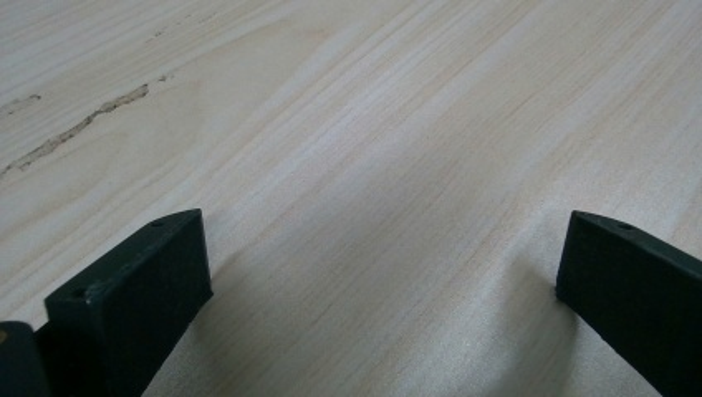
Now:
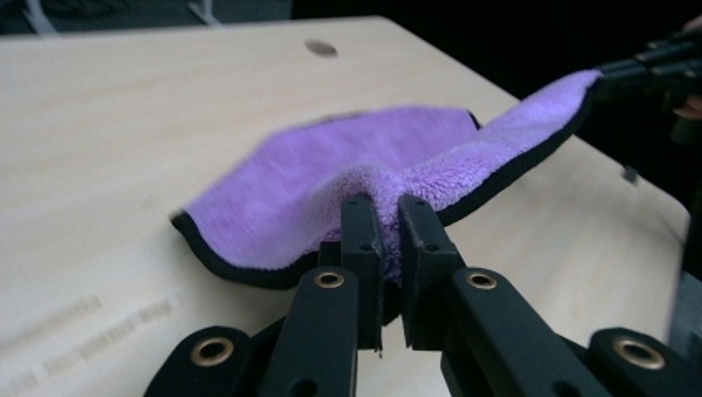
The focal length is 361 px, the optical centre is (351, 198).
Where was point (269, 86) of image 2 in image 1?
out of view
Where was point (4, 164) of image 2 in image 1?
out of view
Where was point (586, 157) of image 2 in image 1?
out of view
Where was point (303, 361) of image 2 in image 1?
on the gripper
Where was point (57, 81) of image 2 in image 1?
out of view
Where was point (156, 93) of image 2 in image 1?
out of view
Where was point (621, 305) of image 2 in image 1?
out of view
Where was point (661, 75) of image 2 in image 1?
moved
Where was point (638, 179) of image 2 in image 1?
out of view
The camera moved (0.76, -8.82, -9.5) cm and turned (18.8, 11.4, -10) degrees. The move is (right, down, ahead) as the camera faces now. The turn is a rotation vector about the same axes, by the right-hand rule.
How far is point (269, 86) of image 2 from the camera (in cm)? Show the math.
Match in image 1: out of view, so can't triangulate
Depth by eye: about 43.7 cm
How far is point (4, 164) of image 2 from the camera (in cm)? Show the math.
Match in image 1: out of view, so can't triangulate
Depth by eye: about 26.4 cm
